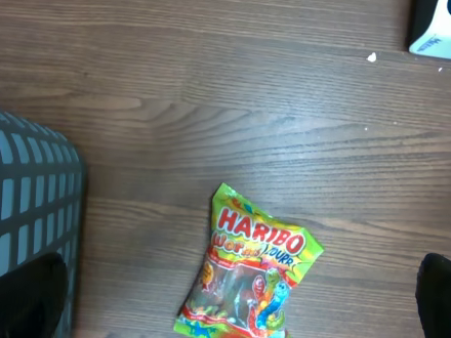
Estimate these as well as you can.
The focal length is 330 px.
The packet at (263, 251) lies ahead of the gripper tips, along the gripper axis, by 0.22 metres.
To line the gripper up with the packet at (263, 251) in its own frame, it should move 0.03 metres right and 0.19 metres down.
